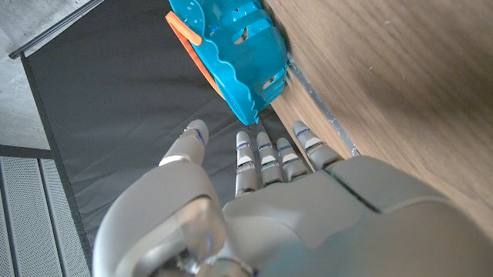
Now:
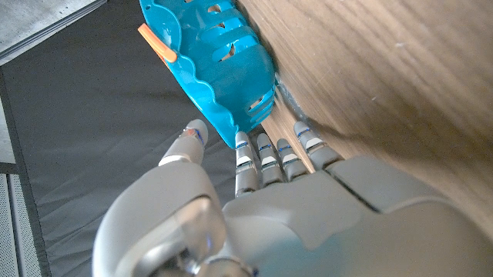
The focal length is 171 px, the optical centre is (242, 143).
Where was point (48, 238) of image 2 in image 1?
[82, 211]
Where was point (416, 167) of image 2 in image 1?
[403, 123]
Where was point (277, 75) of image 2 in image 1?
[289, 54]
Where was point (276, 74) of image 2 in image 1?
[288, 53]
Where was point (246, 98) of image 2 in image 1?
[261, 77]
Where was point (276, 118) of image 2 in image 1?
[287, 97]
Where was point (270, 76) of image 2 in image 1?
[283, 56]
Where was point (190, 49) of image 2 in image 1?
[213, 33]
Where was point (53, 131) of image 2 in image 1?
[79, 117]
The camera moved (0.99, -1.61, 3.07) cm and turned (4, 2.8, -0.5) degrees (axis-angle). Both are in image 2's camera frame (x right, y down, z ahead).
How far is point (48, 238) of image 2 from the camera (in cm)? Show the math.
In image 1: (82, 211)
Lens distortion: small, but non-square pixels can throw off triangulation
Depth by eye ≈ 56.6 cm
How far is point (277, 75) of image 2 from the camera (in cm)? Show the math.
In image 1: (289, 54)
Lens distortion: small, but non-square pixels can throw off triangulation
Depth by eye ≈ 21.2 cm
